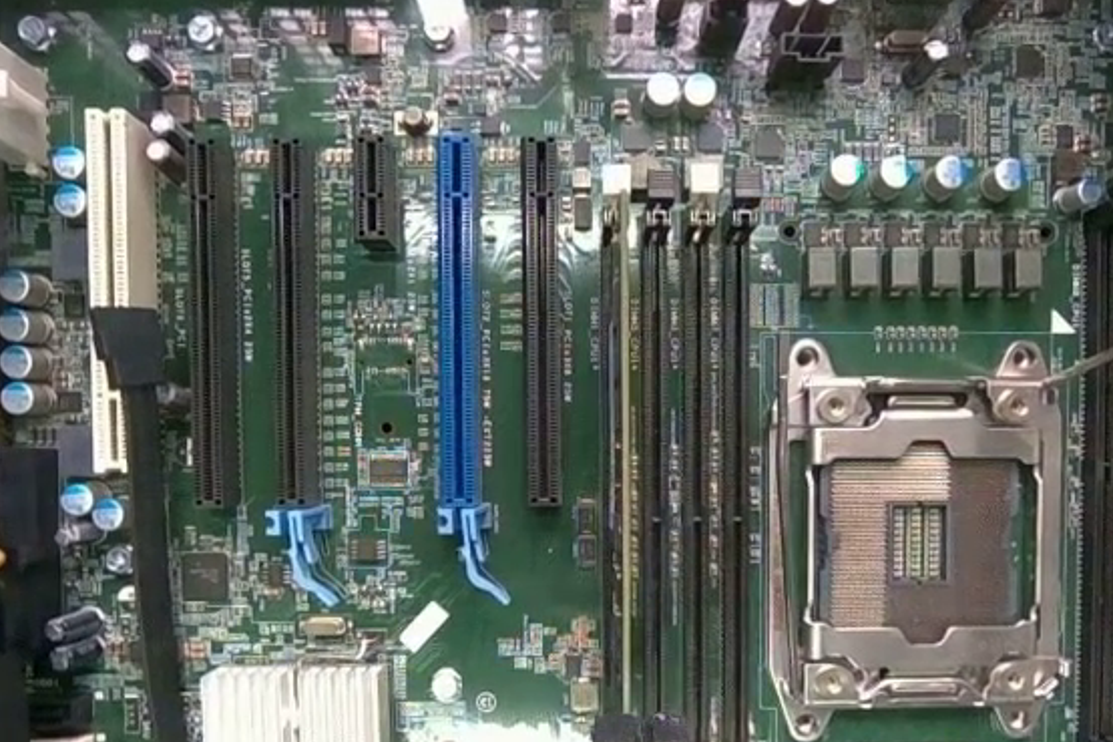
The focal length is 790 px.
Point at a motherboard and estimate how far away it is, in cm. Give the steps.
Location: (619, 330)
Endpoints: (62, 468), (1092, 461)
Apparent size = √((1092 - 62)² + (468 - 461)²) = 1030 px
Real size ≈ 26.5 cm
Distance from the camera = focal length × real size / apparent size = 790 × 26.5 / 1030 = 20.3 cm
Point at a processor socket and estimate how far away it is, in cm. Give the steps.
Location: (927, 501)
Endpoints: (912, 381), (917, 706)
Apparent size = √((917 - 912)² + (706 - 381)²) = 325 px
Real size ≈ 8.3 cm
Distance from the camera = focal length × real size / apparent size = 790 × 8.3 / 325 = 20.2 cm
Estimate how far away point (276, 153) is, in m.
0.19
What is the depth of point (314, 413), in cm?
20.1
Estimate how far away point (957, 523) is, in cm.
20.2
